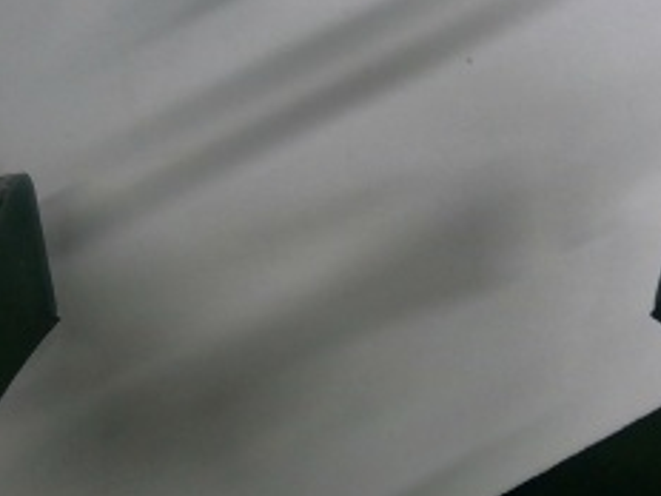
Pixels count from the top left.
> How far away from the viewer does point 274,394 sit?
111 mm.
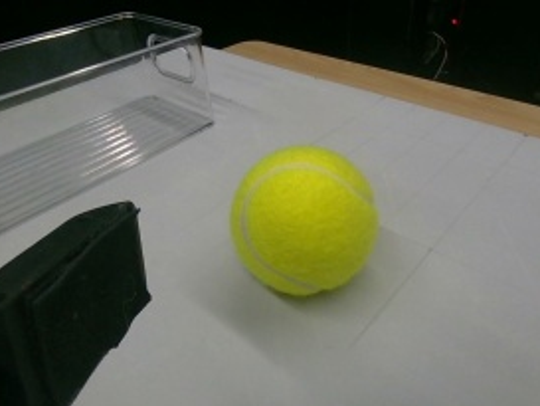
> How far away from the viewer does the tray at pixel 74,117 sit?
268 mm.
